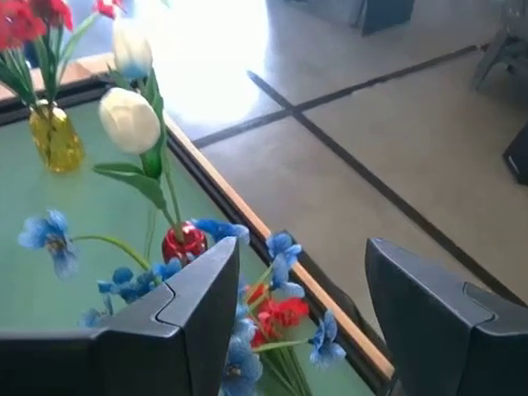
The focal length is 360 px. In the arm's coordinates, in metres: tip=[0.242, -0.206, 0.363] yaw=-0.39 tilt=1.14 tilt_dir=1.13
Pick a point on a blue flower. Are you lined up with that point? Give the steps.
Blue flower: at (43, 234)
Where the gripper would land if it went straight down: below the image
Offset right in the image ≈ -0.124 m
Offset up in the image ≈ 0.049 m
Image right, in the arm's axes = (cos(yaw), sin(yaw)) = (cos(-0.39), sin(-0.39)) = (0.925, -0.380)
Image up, in the arm's axes = (-sin(yaw), cos(yaw)) = (0.380, 0.925)
Move = offset right × image right + offset up × image up = -0.124 × (0.925, -0.380) + 0.049 × (0.380, 0.925) = (-0.096, 0.092) m
New position = tip + move = (0.242, -0.206) + (-0.096, 0.092) = (0.146, -0.114) m
Length of the move = √((-0.096)² + 0.092²) = 0.133 m
Lined up (within 0.02 m)? 0.133 ≥ 0.02, so no
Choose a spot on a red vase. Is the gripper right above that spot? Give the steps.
Red vase: at (175, 249)
Where the gripper would land if it went straight down: below the image
Offset right in the image ≈ -0.093 m
Offset up in the image ≈ 0.164 m
Image right, in the arm's axes = (cos(yaw), sin(yaw)) = (cos(-0.39), sin(-0.39)) = (0.925, -0.380)
Image up, in the arm's axes = (-sin(yaw), cos(yaw)) = (0.380, 0.925)
Move = offset right × image right + offset up × image up = -0.093 × (0.925, -0.380) + 0.164 × (0.380, 0.925) = (-0.024, 0.187) m
New position = tip + move = (0.242, -0.206) + (-0.024, 0.187) = (0.218, -0.019) m
Length of the move = √((-0.024)² + 0.187²) = 0.189 m
Lined up (within 0.02 m)? 0.189 ≥ 0.02, so no
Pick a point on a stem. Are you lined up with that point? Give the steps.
Stem: at (283, 344)
Where the gripper would land if it went straight down: below the image
Offset right in the image ≈ 0.034 m
Offset up in the image ≈ 0.106 m
Image right, in the arm's axes = (cos(yaw), sin(yaw)) = (cos(-0.39), sin(-0.39)) = (0.925, -0.380)
Image up, in the arm's axes = (-sin(yaw), cos(yaw)) = (0.380, 0.925)
Move = offset right × image right + offset up × image up = 0.034 × (0.925, -0.380) + 0.106 × (0.380, 0.925) = (0.072, 0.085) m
New position = tip + move = (0.242, -0.206) + (0.072, 0.085) = (0.314, -0.121) m
Length of the move = √(0.072² + 0.085²) = 0.111 m
Lined up (within 0.02 m)? 0.111 ≥ 0.02, so no
